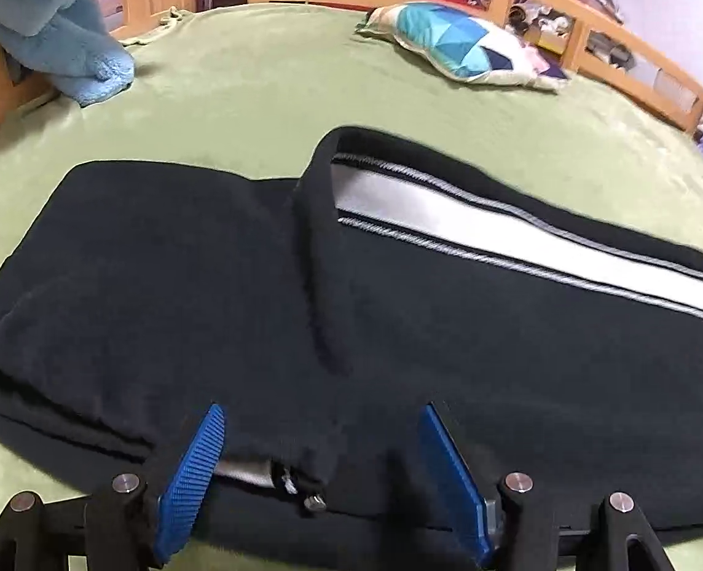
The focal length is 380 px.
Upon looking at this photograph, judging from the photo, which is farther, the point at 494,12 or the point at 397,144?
the point at 494,12

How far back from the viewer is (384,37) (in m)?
0.655

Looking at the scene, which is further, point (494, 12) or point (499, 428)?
point (494, 12)

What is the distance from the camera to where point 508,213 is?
0.253 m

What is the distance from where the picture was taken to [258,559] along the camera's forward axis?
0.115m

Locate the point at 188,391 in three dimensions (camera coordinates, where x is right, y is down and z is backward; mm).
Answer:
(-68, 44, -144)

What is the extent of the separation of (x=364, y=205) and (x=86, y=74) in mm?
465

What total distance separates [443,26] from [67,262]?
0.651m

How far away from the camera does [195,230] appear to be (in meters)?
0.202

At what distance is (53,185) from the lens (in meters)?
0.255

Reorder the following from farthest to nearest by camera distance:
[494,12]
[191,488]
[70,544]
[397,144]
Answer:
1. [494,12]
2. [397,144]
3. [191,488]
4. [70,544]

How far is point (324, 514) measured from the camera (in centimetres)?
12.8

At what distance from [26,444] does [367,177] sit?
0.819 ft

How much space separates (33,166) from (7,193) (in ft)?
0.152

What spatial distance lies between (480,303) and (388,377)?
7.5 cm

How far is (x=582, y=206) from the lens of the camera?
34.0 centimetres

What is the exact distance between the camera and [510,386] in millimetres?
175

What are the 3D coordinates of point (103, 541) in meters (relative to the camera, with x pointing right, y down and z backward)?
(-0.047, 0.049, -0.048)

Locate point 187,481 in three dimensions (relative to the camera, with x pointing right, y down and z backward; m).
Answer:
(-0.040, 0.048, -0.077)

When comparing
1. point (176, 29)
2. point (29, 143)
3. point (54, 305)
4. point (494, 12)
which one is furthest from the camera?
point (494, 12)

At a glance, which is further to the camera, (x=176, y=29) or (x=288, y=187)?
(x=176, y=29)

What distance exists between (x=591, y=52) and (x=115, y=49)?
7.512ft

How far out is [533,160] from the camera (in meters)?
0.385
